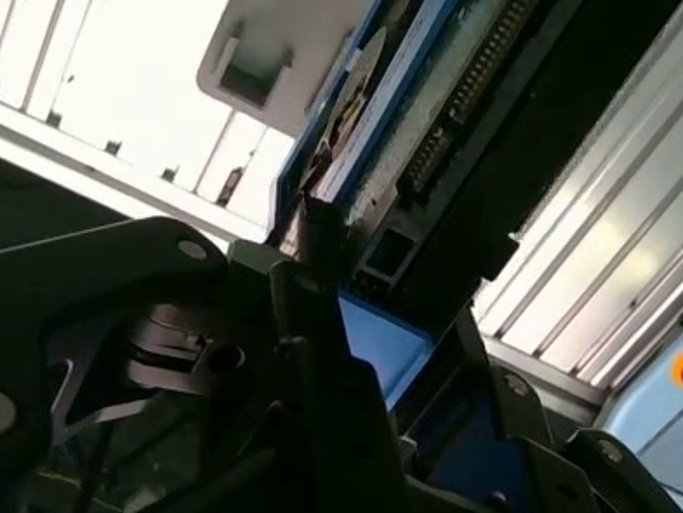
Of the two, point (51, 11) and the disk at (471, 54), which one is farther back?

Point (51, 11).

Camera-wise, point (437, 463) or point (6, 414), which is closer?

Point (6, 414).

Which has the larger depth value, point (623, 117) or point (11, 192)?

Point (11, 192).

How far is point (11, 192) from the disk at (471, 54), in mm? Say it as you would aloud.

One thousand three hundred sixty-one millimetres.

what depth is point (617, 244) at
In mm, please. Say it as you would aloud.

Five hundred thirteen millimetres.

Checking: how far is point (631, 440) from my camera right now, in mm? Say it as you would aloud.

Five hundred forty-seven millimetres.

